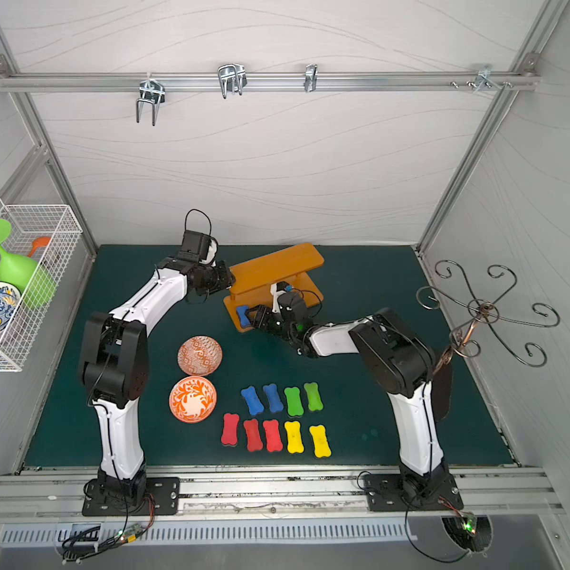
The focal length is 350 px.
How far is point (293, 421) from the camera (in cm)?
84.9
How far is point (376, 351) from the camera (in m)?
0.57
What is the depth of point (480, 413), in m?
0.89
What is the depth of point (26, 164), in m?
0.88
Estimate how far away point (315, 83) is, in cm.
78.8
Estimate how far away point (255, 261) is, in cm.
100.5
